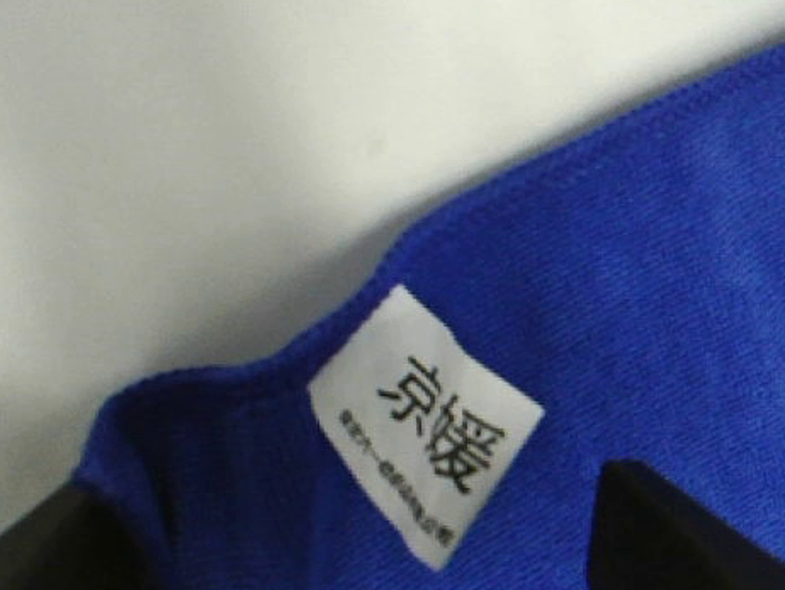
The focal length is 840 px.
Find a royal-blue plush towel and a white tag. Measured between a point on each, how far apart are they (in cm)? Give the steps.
Royal-blue plush towel: pixel (680, 283), depth ≈ 14.2 cm
White tag: pixel (423, 424), depth ≈ 12.9 cm
Offset across the image ≈ 4.9 cm
Depth offset = 14.2 - 12.9 = 1.3 cm
Straight-line distance = √(offset across the image² + depth offset²) = √(4.9² + 1.3²) = 5.1 cm
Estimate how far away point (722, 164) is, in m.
0.14
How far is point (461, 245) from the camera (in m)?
0.13
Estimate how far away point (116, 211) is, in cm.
11.6
